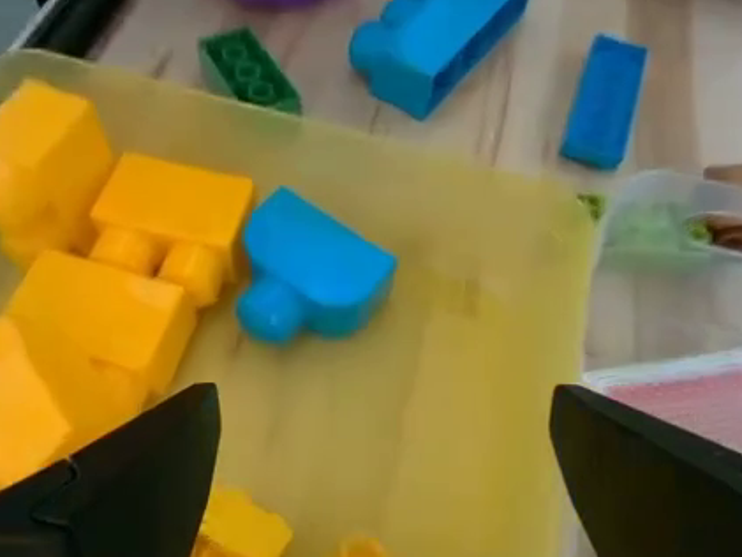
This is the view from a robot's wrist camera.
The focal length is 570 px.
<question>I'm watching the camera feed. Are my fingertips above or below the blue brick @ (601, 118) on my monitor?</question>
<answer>below</answer>
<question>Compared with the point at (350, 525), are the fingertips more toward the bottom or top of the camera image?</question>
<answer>top</answer>
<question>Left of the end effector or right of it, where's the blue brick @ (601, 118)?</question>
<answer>right</answer>
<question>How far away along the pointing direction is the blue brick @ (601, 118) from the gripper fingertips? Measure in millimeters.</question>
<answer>roughly 236 millimeters</answer>
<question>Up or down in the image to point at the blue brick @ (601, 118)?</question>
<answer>up</answer>
